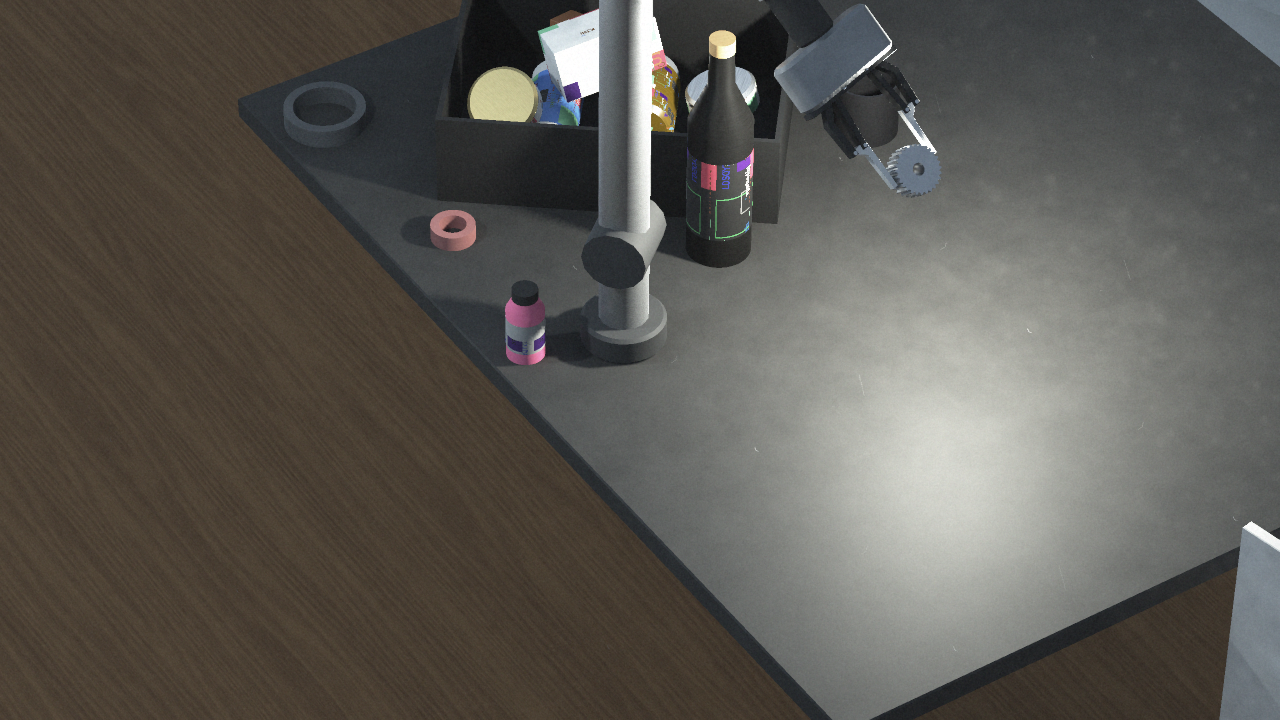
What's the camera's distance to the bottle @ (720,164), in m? Maybe 5.27 metres.
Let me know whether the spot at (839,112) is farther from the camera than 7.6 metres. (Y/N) N
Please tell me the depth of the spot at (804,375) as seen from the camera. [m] Maybe 5.22 metres.
